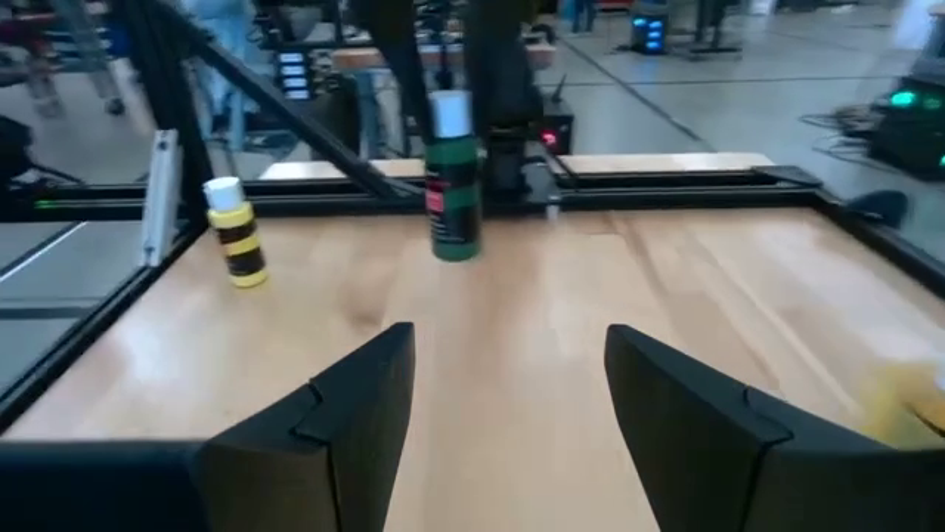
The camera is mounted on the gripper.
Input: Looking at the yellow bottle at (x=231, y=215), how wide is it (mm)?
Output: 31 millimetres
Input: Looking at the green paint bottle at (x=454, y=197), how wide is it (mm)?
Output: 30 millimetres
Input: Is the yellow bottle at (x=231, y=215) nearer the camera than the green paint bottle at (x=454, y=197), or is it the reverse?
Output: the green paint bottle
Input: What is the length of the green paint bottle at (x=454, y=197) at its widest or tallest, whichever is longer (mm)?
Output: 99 millimetres
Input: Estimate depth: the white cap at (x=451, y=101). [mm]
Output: 257 millimetres
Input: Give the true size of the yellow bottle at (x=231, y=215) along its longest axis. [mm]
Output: 102 millimetres
